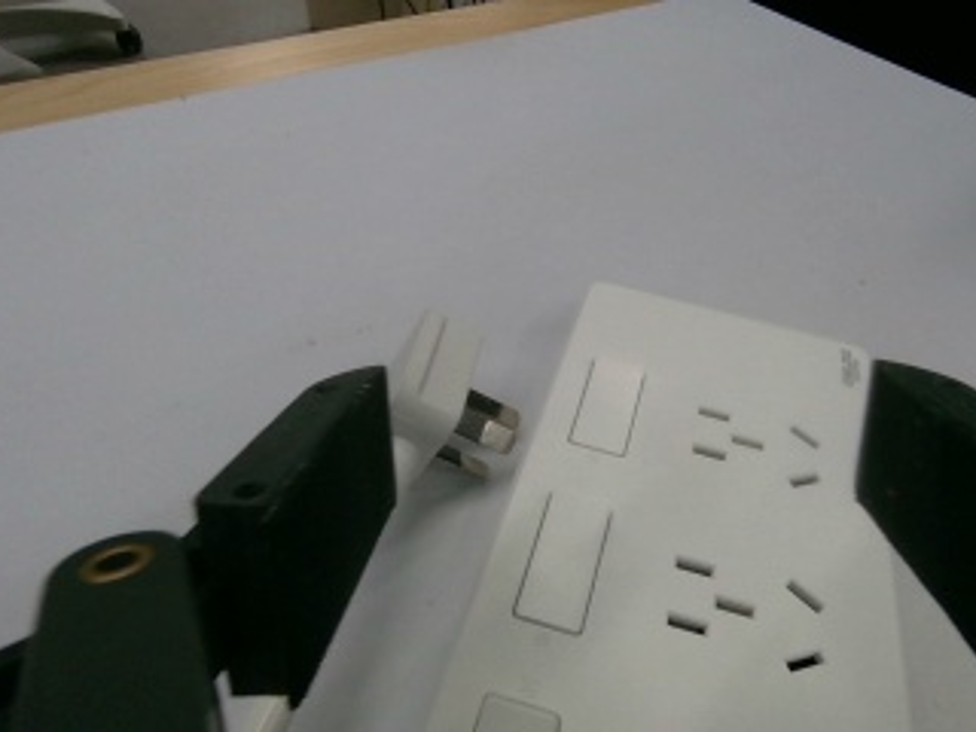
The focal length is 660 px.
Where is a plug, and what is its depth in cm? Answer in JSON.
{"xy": [437, 407], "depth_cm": 15.0}
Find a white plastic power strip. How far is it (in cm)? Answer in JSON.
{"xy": [684, 599], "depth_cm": 13.2}
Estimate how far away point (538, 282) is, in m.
0.236
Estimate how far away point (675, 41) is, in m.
0.417
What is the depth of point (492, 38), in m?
0.389
